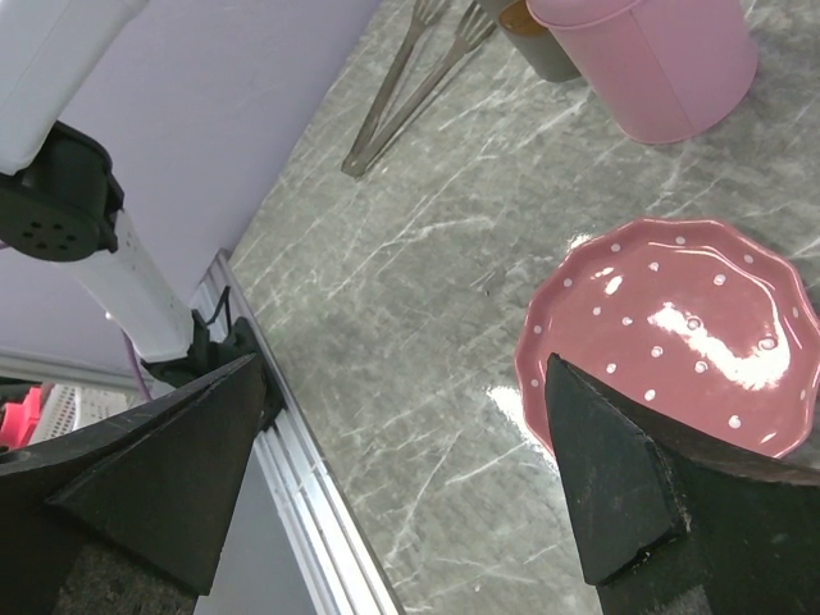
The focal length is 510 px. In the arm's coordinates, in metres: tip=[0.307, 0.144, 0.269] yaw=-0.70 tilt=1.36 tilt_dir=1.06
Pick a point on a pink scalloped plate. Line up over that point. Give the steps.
Pink scalloped plate: pixel (684, 314)
Going straight down, the gripper lands at: (677, 455)
Offset right in the picture ≈ 0.024 m
Offset up in the picture ≈ 0.089 m
Picture right, in the arm's axes = (cos(yaw), sin(yaw)) = (cos(-0.70), sin(-0.70)) = (0.765, -0.644)
Picture up, in the arm's axes = (-sin(yaw), cos(yaw)) = (0.644, 0.765)
Move = offset right · picture right + offset up · picture up = 0.024 · (0.765, -0.644) + 0.089 · (0.644, 0.765) = (0.076, 0.053) m
Goal = tip + move = (0.307, 0.144) + (0.076, 0.053) = (0.383, 0.197) m
Distance to move = √(0.076² + 0.053²) = 0.093 m
Lined up before moving (within 0.02 m)? 0.093 ≥ 0.02, so no
